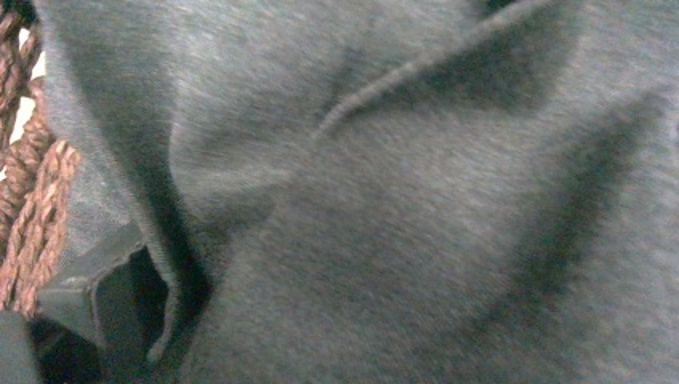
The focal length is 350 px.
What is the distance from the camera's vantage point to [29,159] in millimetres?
128

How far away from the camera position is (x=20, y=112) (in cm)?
12.5

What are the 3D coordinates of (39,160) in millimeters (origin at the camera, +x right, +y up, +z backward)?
(-112, 11, -129)

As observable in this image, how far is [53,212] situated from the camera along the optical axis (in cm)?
12.7

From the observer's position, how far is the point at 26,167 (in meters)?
0.128

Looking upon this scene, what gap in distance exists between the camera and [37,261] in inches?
4.93

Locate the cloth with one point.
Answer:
(417,199)

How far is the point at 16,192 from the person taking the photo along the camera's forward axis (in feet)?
0.420

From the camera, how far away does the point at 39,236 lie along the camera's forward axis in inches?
4.93

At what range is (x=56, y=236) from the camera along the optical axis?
0.124 m

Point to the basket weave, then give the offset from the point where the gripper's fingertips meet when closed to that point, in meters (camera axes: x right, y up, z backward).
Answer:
[31, 199], offset (-0.123, 0.004, -0.015)
